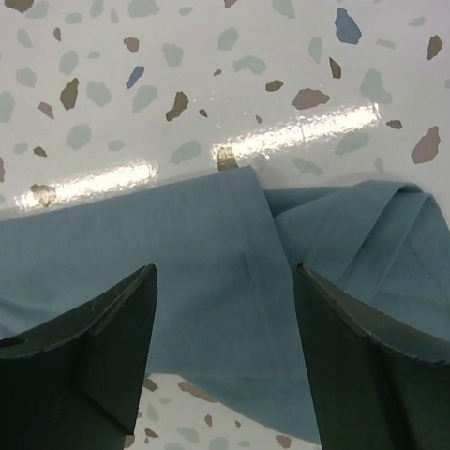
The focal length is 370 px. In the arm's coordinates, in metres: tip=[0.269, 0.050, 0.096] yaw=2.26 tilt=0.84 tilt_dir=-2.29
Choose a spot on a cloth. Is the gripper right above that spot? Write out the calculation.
Cloth: pixel (225, 241)
Spot straight below the gripper: (245, 256)
Error right in the picture ≈ -0.011 m
Error up in the picture ≈ 0.008 m
Picture right, in the arm's axes = (cos(yaw), sin(yaw)) = (cos(2.26), sin(2.26)) = (-0.636, 0.772)
Picture up, in the arm's axes = (-sin(yaw), cos(yaw)) = (-0.772, -0.636)
Move = error right × picture right + error up × picture up = -0.011 × (-0.636, 0.772) + 0.008 × (-0.772, -0.636) = (0.001, -0.014) m
New position = tip + move = (0.269, 0.050) + (0.001, -0.014) = (0.270, 0.036) m
Length of the move = √(0.001² + (-0.014)²) = 0.014 m
Lined up (within 0.02 m)? 0.014 < 0.02, so yes
